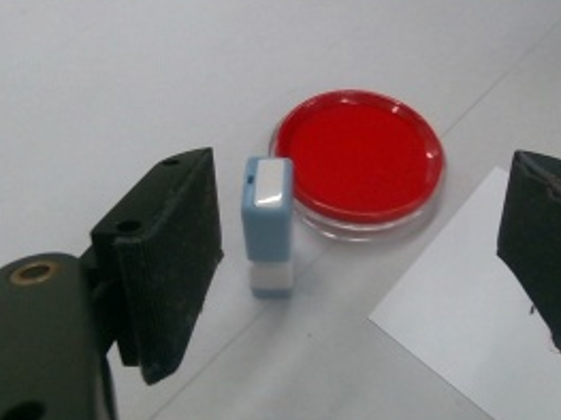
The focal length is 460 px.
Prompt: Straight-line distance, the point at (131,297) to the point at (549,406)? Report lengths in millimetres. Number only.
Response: 153

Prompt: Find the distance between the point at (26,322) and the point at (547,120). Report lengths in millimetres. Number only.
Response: 256

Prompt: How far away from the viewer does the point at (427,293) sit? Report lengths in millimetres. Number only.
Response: 181

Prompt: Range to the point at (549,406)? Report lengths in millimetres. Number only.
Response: 155

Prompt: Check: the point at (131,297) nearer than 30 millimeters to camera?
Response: No.

